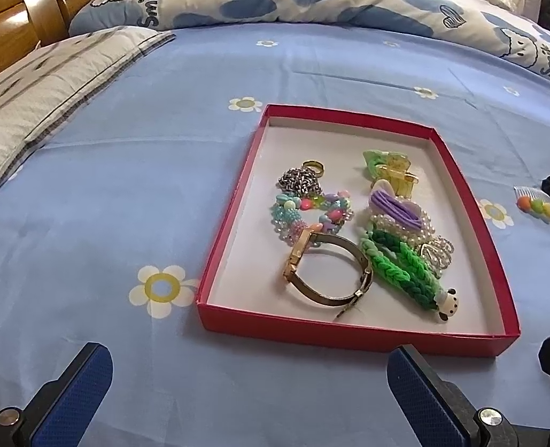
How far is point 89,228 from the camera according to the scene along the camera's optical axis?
26.1 cm

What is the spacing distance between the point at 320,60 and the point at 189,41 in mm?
329

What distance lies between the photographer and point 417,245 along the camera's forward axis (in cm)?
24.9

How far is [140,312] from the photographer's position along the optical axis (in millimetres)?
202

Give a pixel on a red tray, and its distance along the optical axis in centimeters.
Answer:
[223, 238], 23.0 centimeters

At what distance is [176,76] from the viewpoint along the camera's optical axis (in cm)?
52.4

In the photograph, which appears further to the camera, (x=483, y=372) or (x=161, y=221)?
(x=161, y=221)

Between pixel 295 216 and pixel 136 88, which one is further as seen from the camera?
pixel 136 88

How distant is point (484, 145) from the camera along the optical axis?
1.322ft

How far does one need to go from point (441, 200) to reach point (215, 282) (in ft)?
0.78

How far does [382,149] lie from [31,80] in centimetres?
58.7

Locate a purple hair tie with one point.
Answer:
(394, 208)

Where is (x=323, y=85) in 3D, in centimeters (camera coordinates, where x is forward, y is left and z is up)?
(49.3, -7.9, 22.1)

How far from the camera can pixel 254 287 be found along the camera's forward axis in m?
0.22

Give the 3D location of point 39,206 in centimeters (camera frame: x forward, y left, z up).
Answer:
(28.5, 24.8, 2.4)

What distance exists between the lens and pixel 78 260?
233 mm

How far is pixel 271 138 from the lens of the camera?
1.228 ft

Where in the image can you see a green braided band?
(403, 277)

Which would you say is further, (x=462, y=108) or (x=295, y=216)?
(x=462, y=108)

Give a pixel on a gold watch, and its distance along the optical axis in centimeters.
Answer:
(327, 270), 23.7 centimeters

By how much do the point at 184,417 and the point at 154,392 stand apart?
2.4 cm

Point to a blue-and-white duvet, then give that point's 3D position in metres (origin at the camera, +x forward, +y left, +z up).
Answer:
[319, 2], at (0.772, -0.135, 0.622)
